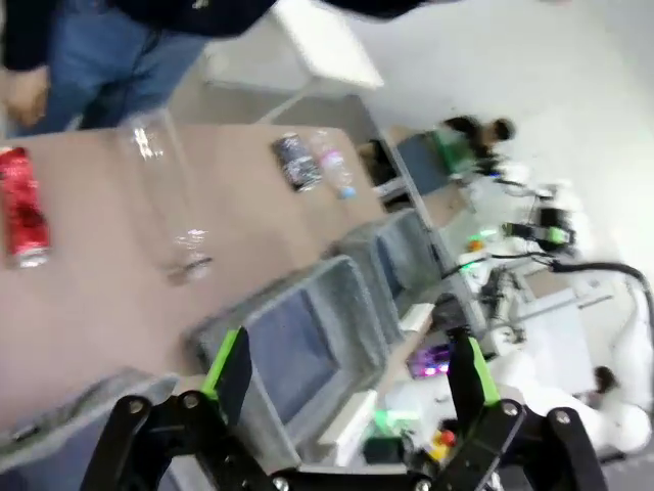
Relative to the camera, point column 606, row 101 sits at a depth of 230.8cm.
The distance between the lens and point column 473, row 88 is 288.1cm.
Between point column 422, row 103 and the red can at column 21, row 217, the one closer to the camera is the red can at column 21, row 217.
The range offset of point column 330, row 130 beyond point column 109, row 20 is 56.1cm.
The estimated depth of point column 141, row 29 from the camera is 43.6cm.
